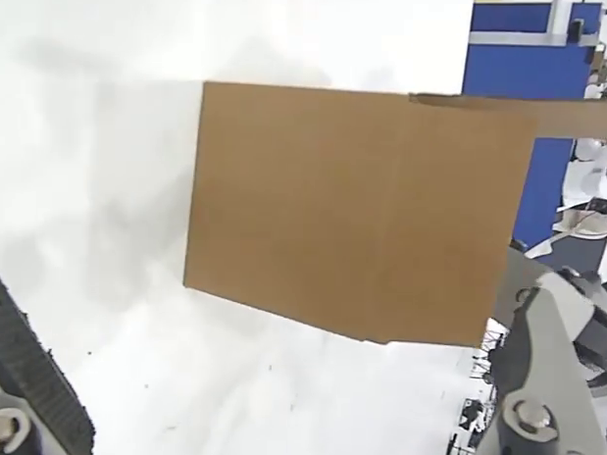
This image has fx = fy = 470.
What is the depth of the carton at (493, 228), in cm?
14.6
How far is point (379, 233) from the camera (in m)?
0.158
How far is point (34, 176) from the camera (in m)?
0.125
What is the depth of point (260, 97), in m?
0.165
